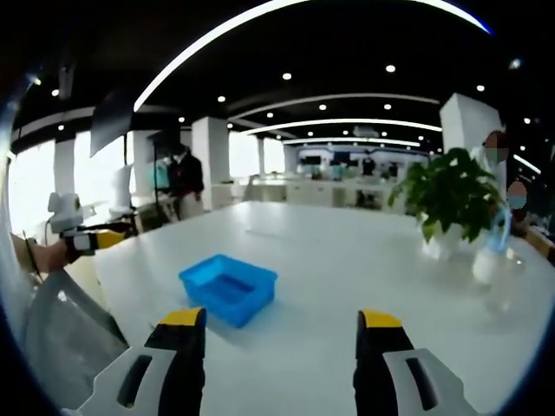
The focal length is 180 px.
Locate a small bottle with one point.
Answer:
(486, 260)

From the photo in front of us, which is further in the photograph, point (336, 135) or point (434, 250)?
point (336, 135)

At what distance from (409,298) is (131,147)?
459.9 cm

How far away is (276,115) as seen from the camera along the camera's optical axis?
4231 millimetres

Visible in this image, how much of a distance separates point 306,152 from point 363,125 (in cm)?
191.3

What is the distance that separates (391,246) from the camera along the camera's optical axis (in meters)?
0.537

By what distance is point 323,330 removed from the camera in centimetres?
25.3

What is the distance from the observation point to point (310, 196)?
9.079 feet

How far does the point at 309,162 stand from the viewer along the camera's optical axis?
495.9cm

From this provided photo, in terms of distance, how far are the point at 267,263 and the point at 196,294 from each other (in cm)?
22.2

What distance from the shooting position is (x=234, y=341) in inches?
9.11

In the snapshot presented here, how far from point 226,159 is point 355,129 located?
3589 millimetres

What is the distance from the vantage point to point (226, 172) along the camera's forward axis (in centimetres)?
405.7

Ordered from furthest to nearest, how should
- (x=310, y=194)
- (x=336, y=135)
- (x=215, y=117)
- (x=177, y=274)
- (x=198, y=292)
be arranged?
(x=336, y=135)
(x=215, y=117)
(x=310, y=194)
(x=177, y=274)
(x=198, y=292)

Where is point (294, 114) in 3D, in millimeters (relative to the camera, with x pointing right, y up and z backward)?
(378, 2767, -4187)

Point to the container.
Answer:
[228, 291]

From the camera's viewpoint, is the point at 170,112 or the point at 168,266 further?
the point at 170,112

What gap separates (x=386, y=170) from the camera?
4.287 meters

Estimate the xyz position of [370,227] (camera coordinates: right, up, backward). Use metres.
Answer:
(0.399, -0.027, -0.738)
